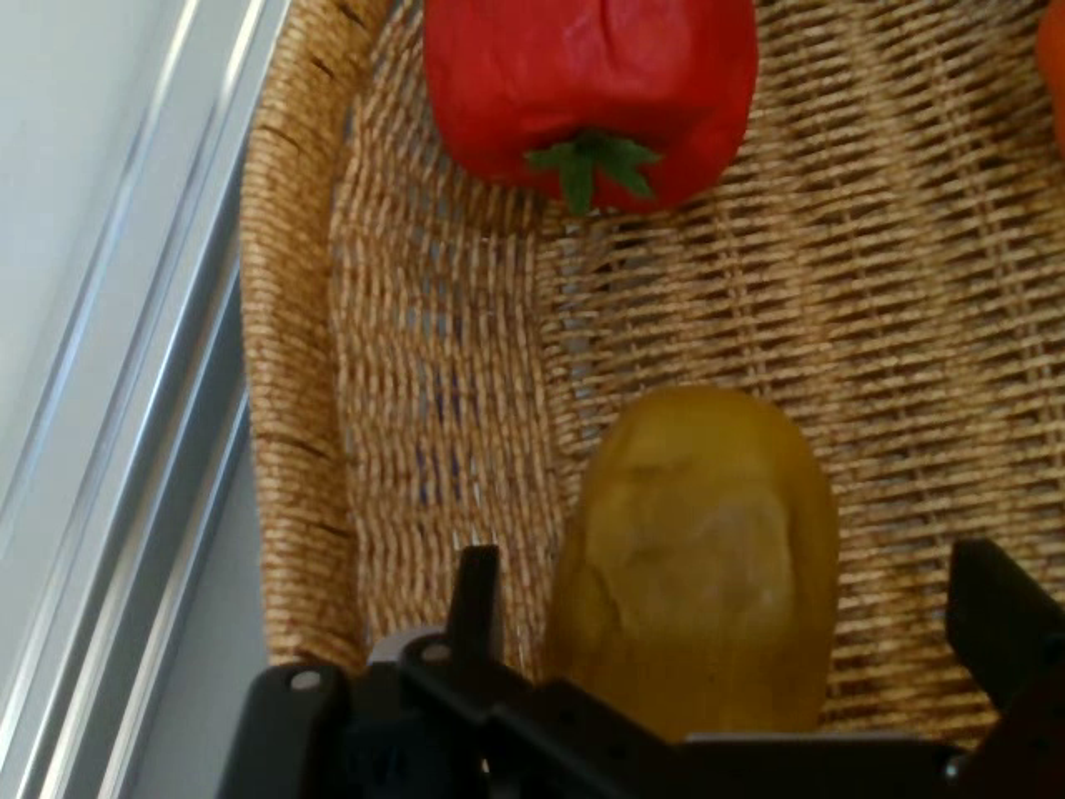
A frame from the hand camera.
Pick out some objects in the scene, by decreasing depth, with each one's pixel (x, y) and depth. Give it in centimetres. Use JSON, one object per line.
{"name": "wicker basket", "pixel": [438, 358], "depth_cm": 25.5}
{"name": "red bell pepper", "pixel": [629, 105], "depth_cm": 20.8}
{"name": "yellow-brown potato", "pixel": [696, 586], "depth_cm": 18.0}

